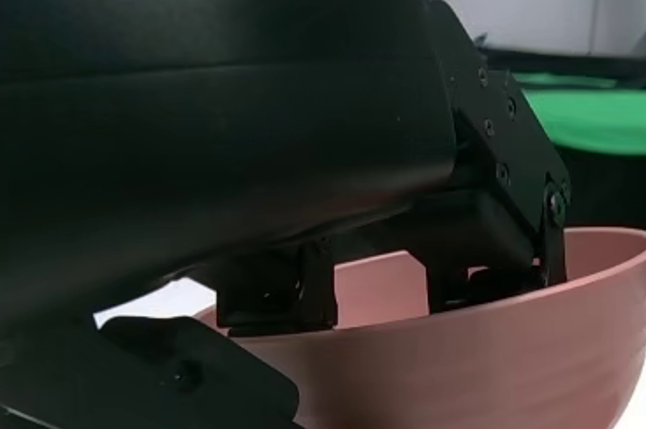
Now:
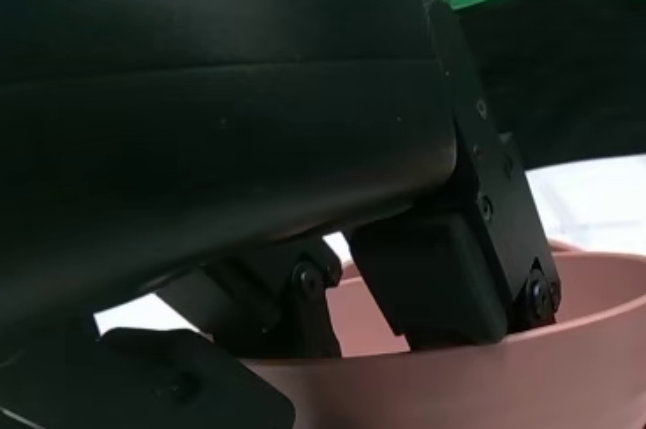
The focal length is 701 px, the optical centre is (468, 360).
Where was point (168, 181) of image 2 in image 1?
on the gripper
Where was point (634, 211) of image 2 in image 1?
out of view
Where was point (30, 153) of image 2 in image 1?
on the gripper
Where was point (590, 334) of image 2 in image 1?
moved
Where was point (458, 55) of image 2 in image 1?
on the gripper
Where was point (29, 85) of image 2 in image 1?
on the gripper
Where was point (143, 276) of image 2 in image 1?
on the gripper
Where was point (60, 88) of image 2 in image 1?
on the gripper
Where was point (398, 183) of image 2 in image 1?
on the gripper
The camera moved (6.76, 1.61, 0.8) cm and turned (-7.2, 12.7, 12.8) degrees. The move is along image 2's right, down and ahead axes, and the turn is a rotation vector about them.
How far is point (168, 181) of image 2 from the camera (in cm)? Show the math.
Same point in image 1: it moves with the camera, so can't triangulate
Depth by eye ≈ 6.1 cm
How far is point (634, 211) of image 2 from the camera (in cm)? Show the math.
Same point in image 1: out of view, so can't triangulate
Depth by eye ≈ 44.6 cm
